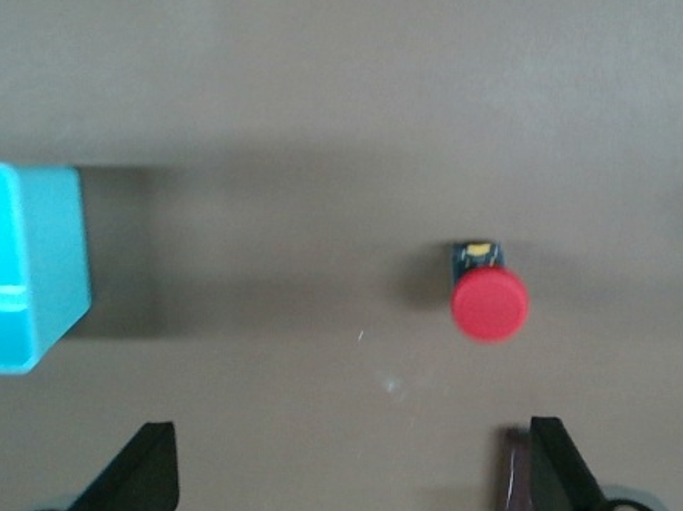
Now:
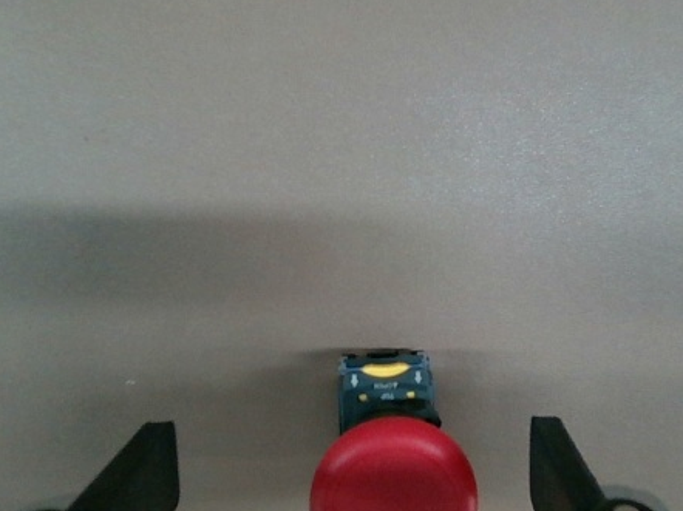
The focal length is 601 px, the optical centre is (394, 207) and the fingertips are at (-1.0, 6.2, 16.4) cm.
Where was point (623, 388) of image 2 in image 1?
[612, 263]
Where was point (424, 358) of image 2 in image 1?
[499, 244]
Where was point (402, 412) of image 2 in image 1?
[490, 267]
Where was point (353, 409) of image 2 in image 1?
[463, 269]
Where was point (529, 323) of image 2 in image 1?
[557, 225]
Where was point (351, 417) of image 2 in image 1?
[462, 271]
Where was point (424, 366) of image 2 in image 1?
[499, 247]
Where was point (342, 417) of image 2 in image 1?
[456, 274]
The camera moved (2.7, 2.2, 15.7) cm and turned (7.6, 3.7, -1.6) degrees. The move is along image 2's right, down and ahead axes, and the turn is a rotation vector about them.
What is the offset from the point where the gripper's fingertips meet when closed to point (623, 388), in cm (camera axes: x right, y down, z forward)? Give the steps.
Same point in image 1: (612, 263)
Lens distortion: small
Without the rotation = (612, 263) rotated by (-7.6, -3.7, 1.6) degrees = (570, 348)
Shift in x = 570 - 623 = -53 px
Pixels from centre = 570 - 394 = 176 px
Depth = (focal length * move right - pixels from centre * move ahead) / shift = (601 * 2.7 - 176 * 15.7) / (-53) = (1622.7 - 2763.2) / (-53) = -1140.5 / (-53) = 21.5 cm
Right of the camera = (x - centre x) * depth / focal length = (623 - 394) * 21.5 / 601 = 8.2 cm
Down from the camera = (y - centre y) * depth / focal length = (388 - 207) * 21.5 / 601 = 6.5 cm
From the fingertips = (right, down, depth) - fingertips = (8.2, 6.5, 21.5) - (-1.0, 6.2, 16.4) = (9.2, 0.3, 5.1) cm
Would the fingertips close on that exact spot? no
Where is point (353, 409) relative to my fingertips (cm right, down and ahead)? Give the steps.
Same point in image 1: (463, 269)
Lens distortion: small
Without the rotation = (463, 269) rotated by (-7.6, -3.7, 1.6) degrees = (422, 352)
Shift in x = 422 - 353 = 69 px
Pixels from centre = 422 - 394 = 28 px
Depth = (focal length * move right - pixels from centre * move ahead) / shift = (601 * 2.7 - 28 * 15.7) / 69 = (1622.7 - 439.6) / 69 = 1183.1 / 69 = 17.1 cm
Right of the camera = (x - centre x) * depth / focal length = (353 - 394) * 17.1 / 601 = -1.2 cm
Down from the camera = (y - centre y) * depth / focal length = (409 - 207) * 17.1 / 601 = 5.7 cm
From the fingertips = (right, down, depth) - fingertips = (-1.2, 5.7, 17.1) - (-1.0, 6.2, 16.4) = (-0.2, -0.5, 0.7) cm
Would the fingertips close on that exact spot? maybe
